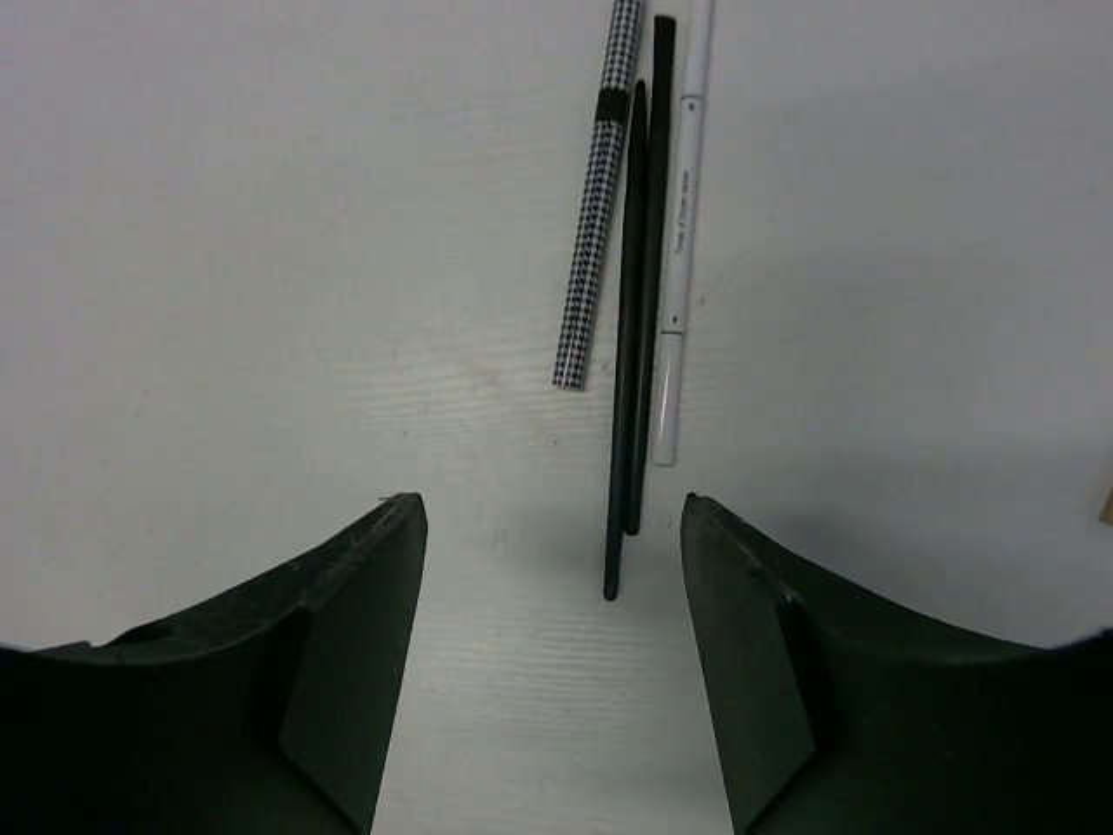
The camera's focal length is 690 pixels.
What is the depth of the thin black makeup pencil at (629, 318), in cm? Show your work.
Actual size ≈ 16.0 cm
Edges: (614, 597), (642, 82)
Size in the image = √((642 - 614)² + (597 - 82)²) = 516 px
Distance from the camera = focal length · actual size / size in the image = 690 · 16.0 / 516 = 21.4 cm
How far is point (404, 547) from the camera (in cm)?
13.6
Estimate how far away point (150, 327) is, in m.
0.249
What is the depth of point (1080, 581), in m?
0.185
